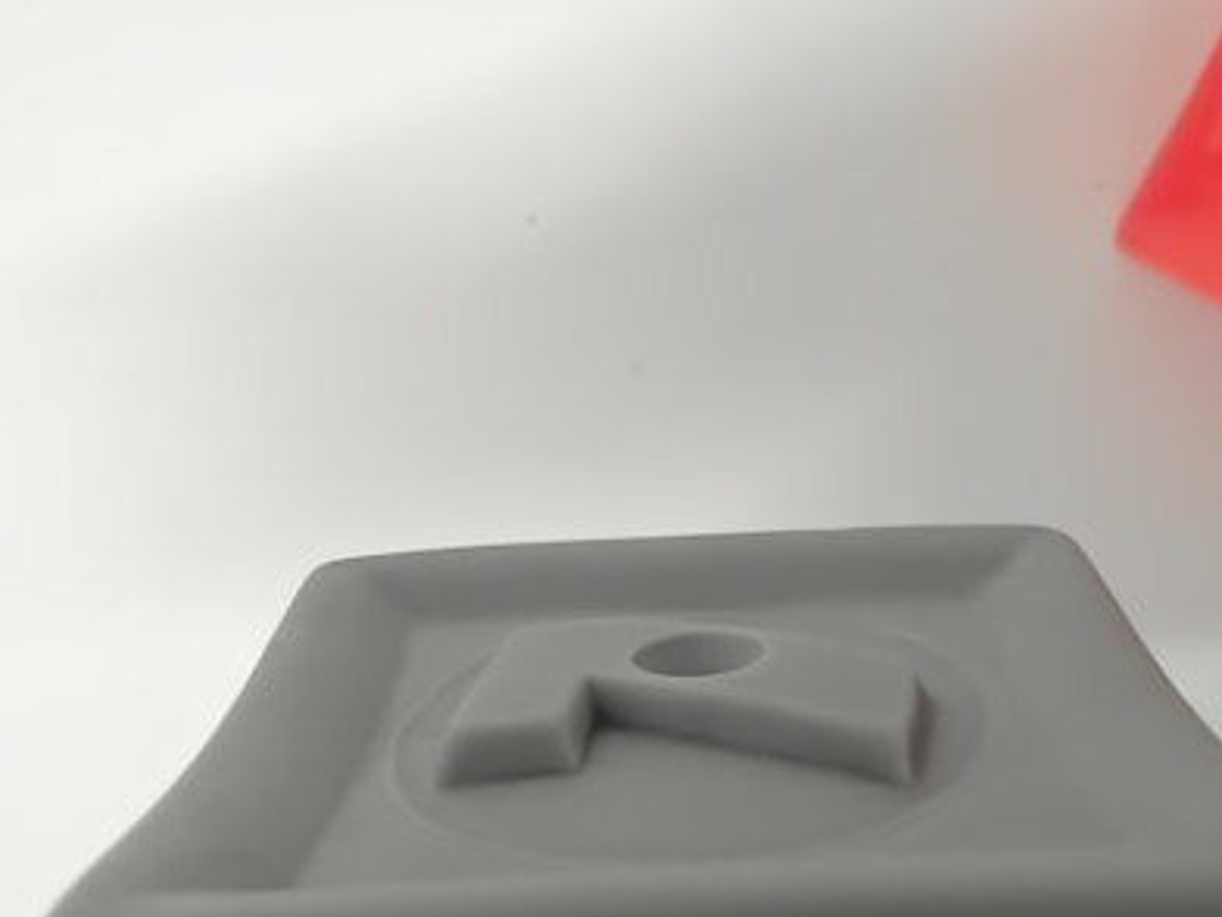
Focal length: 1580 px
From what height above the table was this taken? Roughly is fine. 18 cm
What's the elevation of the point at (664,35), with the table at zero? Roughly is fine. 0 cm
